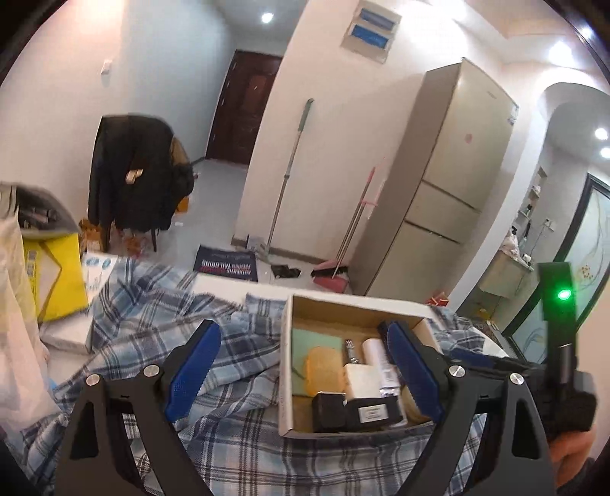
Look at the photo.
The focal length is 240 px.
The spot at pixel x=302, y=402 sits 0.2 m from the camera.
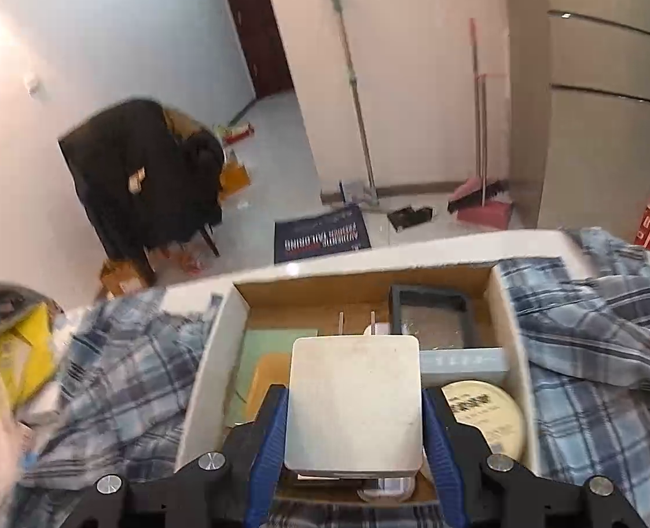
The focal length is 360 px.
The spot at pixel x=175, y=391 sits 0.3 m from the camera.
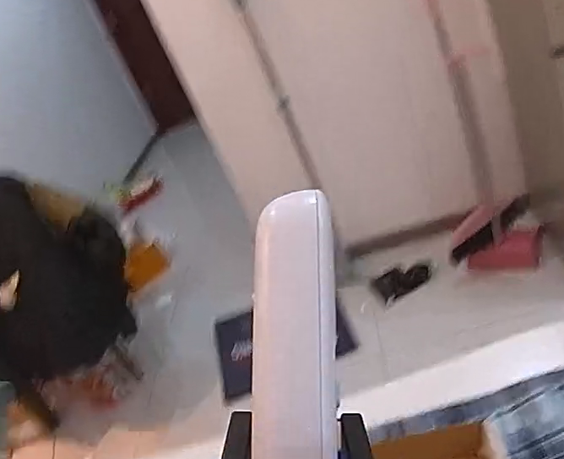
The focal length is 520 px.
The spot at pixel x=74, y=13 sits 3.6 m from the camera.
